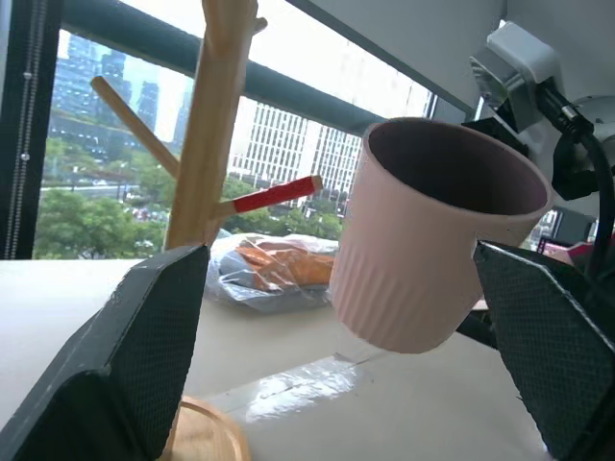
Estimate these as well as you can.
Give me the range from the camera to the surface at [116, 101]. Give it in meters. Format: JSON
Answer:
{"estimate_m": 0.191}
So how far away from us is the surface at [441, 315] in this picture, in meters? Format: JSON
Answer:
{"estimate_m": 0.158}
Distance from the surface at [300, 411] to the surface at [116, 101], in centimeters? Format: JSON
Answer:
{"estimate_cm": 28.5}
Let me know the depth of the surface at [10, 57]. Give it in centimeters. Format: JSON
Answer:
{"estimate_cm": 65.2}
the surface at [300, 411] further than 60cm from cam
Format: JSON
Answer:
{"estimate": false}
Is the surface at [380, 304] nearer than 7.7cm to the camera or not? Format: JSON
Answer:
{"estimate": false}
